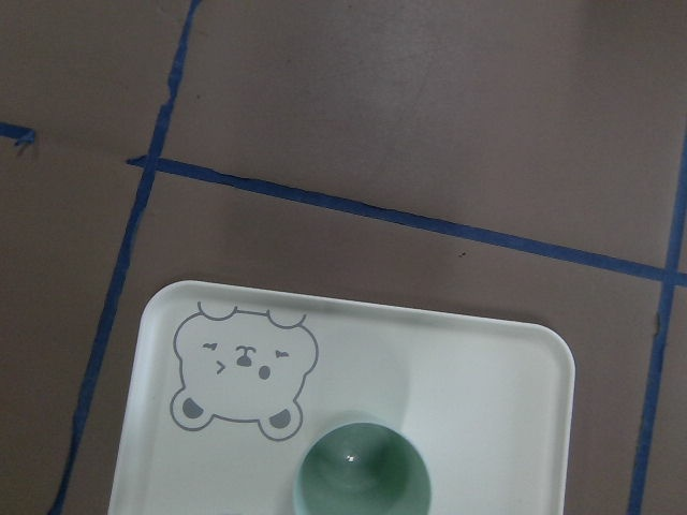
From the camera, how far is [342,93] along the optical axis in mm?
380

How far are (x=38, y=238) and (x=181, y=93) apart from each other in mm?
149

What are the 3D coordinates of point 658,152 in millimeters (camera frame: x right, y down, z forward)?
(245, -81, 387)

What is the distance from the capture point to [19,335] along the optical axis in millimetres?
350

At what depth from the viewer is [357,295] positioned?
363 mm

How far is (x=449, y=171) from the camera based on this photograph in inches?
14.86

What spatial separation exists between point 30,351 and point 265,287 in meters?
0.170

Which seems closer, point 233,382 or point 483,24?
point 233,382

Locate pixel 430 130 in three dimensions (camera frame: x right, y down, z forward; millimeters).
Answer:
(66, -96, 380)

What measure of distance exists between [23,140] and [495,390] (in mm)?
391

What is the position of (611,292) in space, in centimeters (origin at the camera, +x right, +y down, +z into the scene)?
(20.0, 2.7, 37.3)

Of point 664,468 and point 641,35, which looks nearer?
point 664,468

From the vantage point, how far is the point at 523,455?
35.4 centimetres

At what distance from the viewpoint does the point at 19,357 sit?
0.348 metres

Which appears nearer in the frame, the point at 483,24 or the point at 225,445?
the point at 225,445

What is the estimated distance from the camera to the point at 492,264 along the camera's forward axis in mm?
371

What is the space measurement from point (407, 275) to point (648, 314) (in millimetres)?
185

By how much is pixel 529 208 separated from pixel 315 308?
179 mm

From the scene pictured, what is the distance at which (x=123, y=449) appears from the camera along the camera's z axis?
0.336 metres

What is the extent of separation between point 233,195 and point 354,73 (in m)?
0.133

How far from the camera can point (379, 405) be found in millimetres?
354
